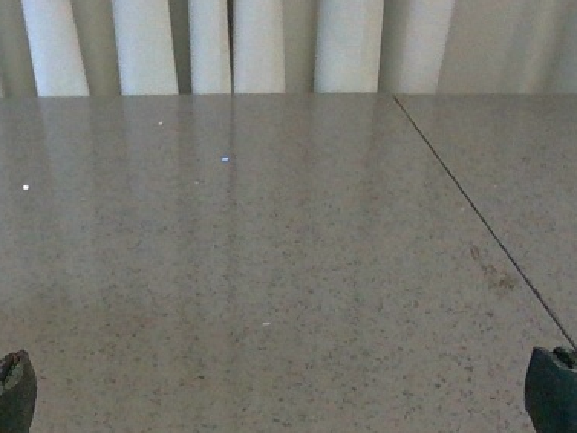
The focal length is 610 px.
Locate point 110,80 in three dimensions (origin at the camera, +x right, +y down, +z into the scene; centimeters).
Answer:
(-21.3, -16.4, 71.4)

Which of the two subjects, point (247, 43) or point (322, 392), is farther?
point (247, 43)

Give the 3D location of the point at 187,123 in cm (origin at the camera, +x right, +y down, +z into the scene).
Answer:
(-10.5, -9.7, 62.8)

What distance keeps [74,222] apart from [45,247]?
1.41 inches

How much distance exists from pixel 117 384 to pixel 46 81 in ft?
1.621

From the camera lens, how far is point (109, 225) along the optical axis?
0.444 m

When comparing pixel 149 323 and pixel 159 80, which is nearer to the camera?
pixel 149 323

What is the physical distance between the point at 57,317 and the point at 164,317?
64 mm

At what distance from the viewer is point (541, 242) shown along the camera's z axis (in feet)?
1.477

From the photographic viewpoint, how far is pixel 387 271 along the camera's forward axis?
0.409 meters

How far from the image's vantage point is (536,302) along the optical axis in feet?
1.272

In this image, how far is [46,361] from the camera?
314mm

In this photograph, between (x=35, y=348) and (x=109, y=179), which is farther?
(x=109, y=179)

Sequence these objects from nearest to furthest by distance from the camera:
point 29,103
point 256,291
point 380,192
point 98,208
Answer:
point 256,291, point 98,208, point 380,192, point 29,103

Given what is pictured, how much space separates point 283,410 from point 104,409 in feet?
0.288

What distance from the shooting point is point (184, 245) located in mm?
423

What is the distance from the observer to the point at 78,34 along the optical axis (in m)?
0.680

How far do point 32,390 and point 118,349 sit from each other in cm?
24.3

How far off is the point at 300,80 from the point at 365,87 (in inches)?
3.00

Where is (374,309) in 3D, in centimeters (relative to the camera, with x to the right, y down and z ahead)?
(5.0, 5.6, 37.1)

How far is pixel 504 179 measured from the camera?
539mm

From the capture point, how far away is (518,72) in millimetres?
774

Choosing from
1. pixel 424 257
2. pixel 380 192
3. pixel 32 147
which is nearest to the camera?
pixel 424 257
